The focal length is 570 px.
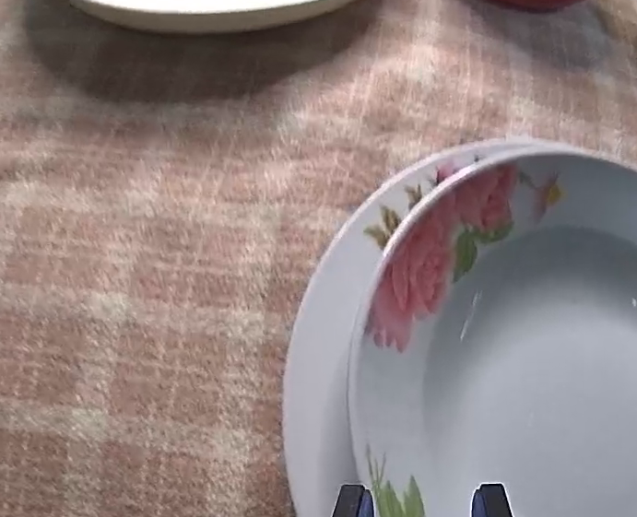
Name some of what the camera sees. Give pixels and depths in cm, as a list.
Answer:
- larger white plate (318, 389): 14.8 cm
- checked cloth (69, 260): 18.4 cm
- rose plate (576, 407): 17.0 cm

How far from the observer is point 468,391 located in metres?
0.165

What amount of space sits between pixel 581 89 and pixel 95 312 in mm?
237

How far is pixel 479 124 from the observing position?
230 millimetres

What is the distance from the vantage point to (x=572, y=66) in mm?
260

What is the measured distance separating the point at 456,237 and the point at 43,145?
6.23 inches

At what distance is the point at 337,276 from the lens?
0.163m

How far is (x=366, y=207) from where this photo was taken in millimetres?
174

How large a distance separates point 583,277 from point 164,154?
0.522ft

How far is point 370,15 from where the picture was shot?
0.815 feet

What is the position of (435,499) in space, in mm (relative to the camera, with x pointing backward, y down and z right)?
(-141, 65, 31)

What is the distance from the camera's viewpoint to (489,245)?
0.175m

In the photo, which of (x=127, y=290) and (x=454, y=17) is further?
(x=454, y=17)

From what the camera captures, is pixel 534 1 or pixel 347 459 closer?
pixel 347 459

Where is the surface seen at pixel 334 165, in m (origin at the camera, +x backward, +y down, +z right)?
(-0.208, -0.034, 0.005)

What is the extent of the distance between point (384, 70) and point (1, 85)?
165 millimetres

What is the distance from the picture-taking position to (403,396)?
14.9 cm
